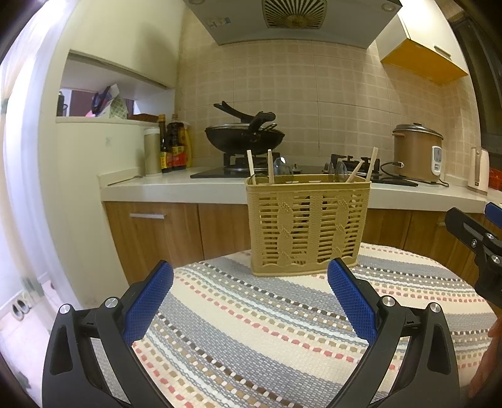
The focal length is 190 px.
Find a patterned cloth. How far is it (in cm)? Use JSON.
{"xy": [231, 337], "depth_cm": 18.3}
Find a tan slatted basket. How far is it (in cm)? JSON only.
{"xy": [309, 221], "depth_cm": 26.2}
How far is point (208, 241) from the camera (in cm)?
52.8
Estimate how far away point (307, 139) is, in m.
0.94
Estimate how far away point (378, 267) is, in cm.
27.3
